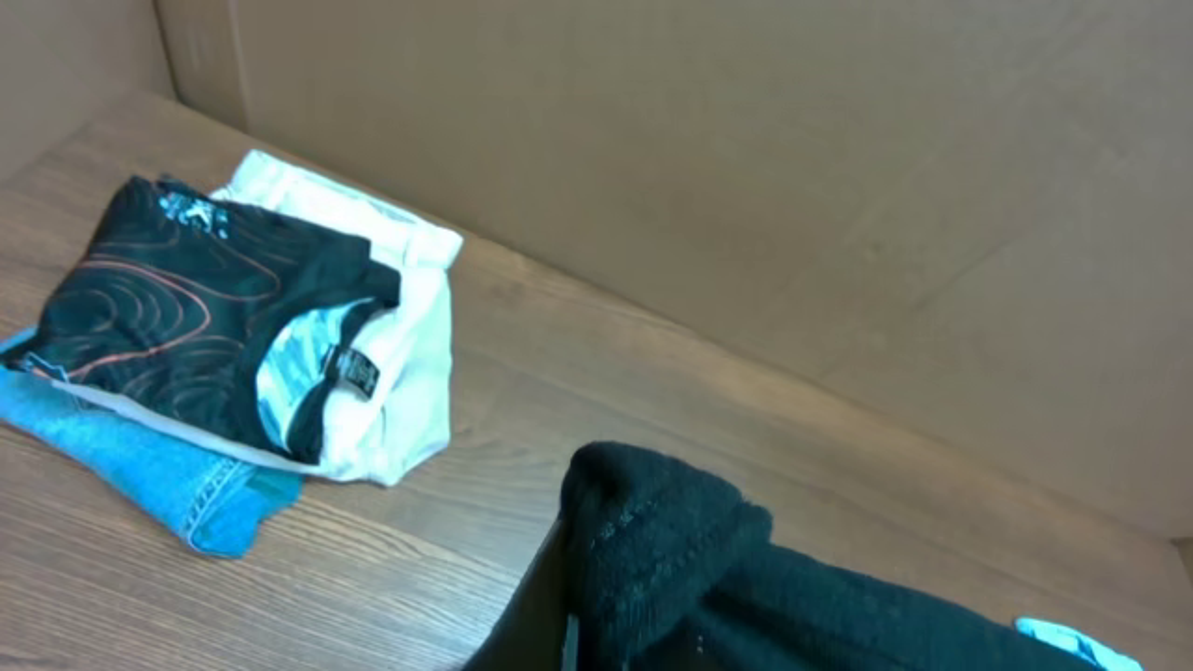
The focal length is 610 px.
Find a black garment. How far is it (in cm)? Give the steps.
Pixel: (200, 271)
Endpoints: (172, 416), (241, 205)
Size in the image = sqrt((241 - 172)**2 + (416 - 205)**2) = 222 px
Physical size ~ 18.5 cm
Depth = focal length * physical size / size in the image = 610 * 18.5 / 222 = 50.8 cm
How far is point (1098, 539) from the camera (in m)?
0.906
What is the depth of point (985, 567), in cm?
79.1
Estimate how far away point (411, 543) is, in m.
0.549
